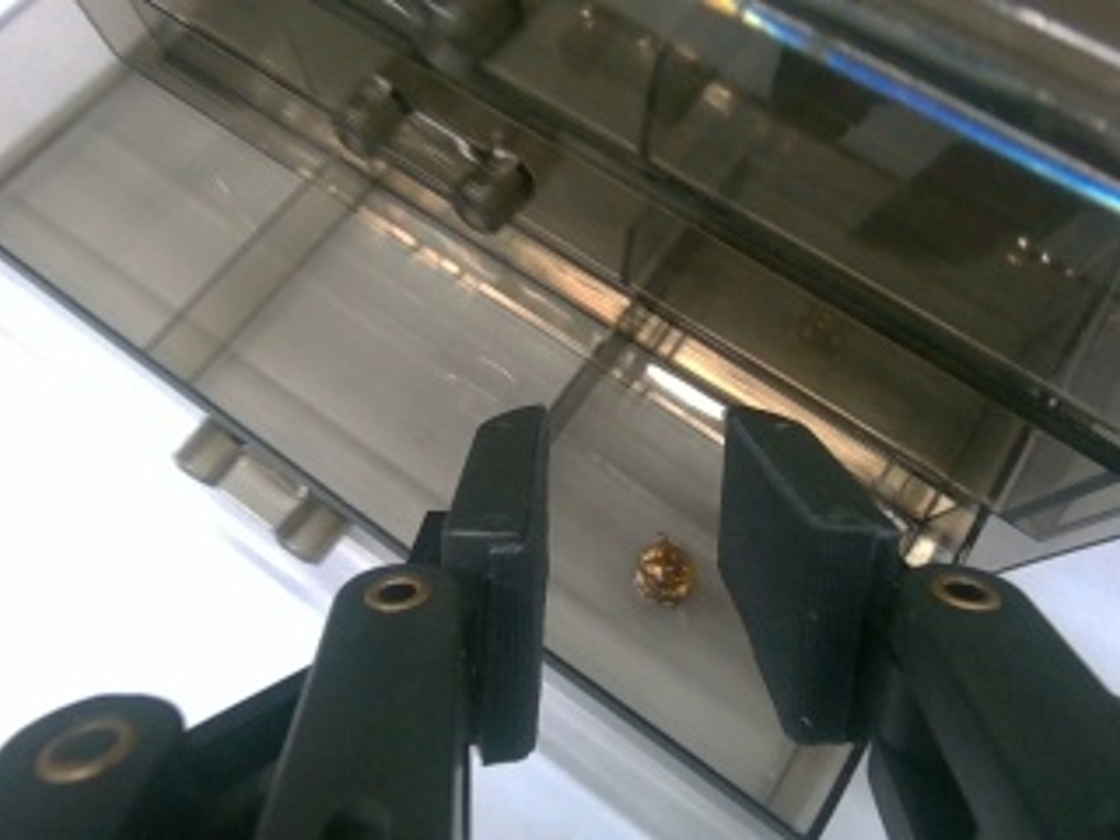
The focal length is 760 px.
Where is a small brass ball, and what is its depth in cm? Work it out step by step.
Pixel: (659, 568)
Edges: (642, 551), (689, 598)
Size in pixels = sqrt((689 - 642)**2 + (598 - 551)**2) = 66 px
True size ~ 1.3 cm
Depth = focal length * true size / size in pixels = 760 * 1.3 / 66 = 15.0 cm
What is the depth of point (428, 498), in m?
0.16
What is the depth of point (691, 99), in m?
0.09
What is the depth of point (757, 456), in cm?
8.9
